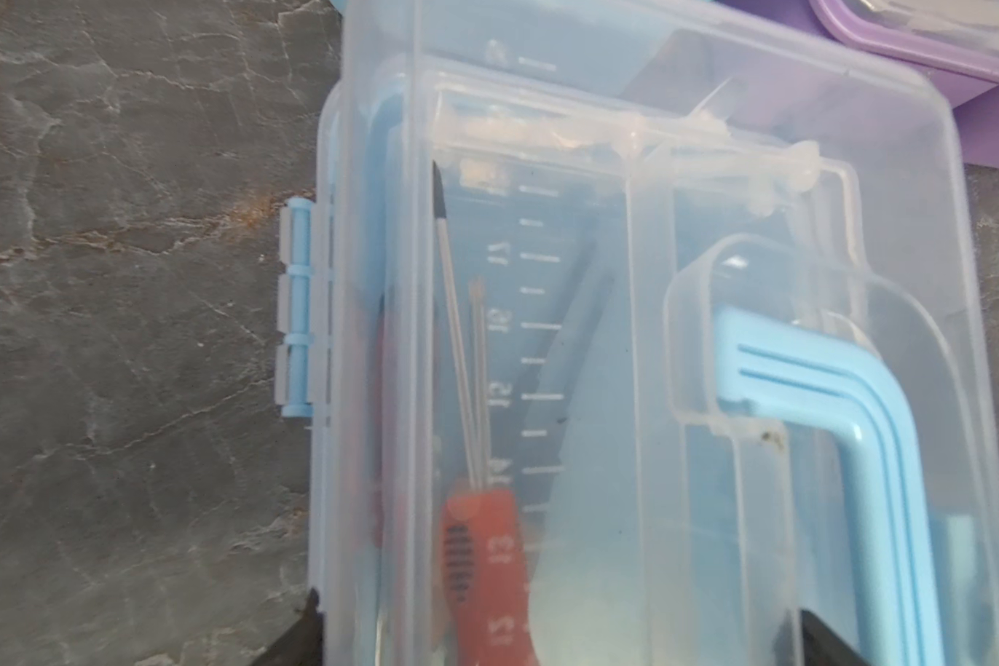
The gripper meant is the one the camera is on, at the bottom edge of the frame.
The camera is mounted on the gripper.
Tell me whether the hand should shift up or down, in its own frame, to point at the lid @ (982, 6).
up
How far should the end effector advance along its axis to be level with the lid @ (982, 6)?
18.2 centimeters
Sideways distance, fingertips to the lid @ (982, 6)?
18.4 centimeters right
